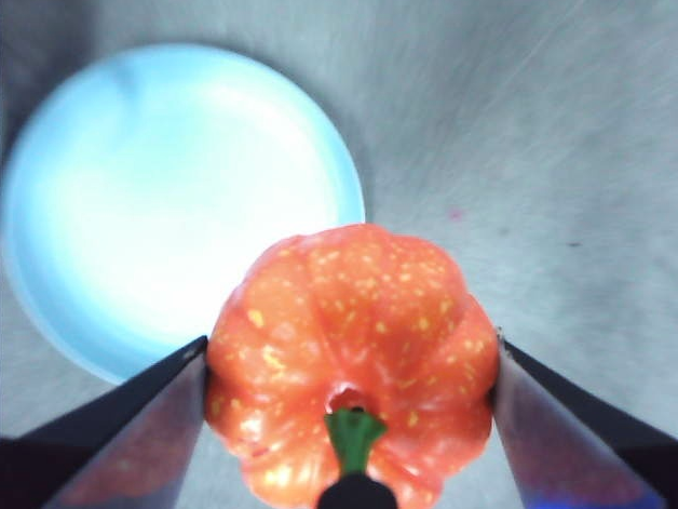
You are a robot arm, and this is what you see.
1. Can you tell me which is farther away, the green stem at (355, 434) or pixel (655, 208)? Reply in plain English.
It's pixel (655, 208).
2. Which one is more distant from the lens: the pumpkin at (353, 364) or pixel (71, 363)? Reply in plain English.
Pixel (71, 363) is farther.
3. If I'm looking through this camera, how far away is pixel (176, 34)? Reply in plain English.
Around 30.0cm.
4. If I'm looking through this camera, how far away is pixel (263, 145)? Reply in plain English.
Roughly 30.6cm from the viewpoint.
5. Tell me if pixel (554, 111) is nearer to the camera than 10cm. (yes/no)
no
